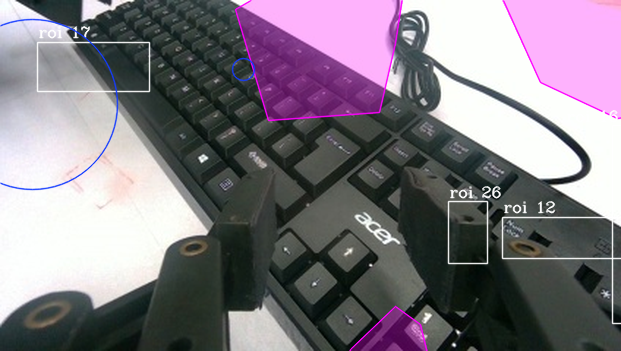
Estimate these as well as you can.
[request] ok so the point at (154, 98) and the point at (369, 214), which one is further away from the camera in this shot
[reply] The point at (154, 98) lies farther out.
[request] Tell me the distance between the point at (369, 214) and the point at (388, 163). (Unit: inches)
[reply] My estimate is 1.2 inches.
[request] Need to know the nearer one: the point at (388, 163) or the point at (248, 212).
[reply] It looks like the point at (248, 212) is nearer.
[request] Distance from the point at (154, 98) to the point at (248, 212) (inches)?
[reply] 6.7 inches
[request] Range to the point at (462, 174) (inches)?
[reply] Its depth is about 6.1 inches.
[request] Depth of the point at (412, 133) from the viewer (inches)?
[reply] 6.7 inches.
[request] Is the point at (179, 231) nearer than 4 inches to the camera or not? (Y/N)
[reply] N.
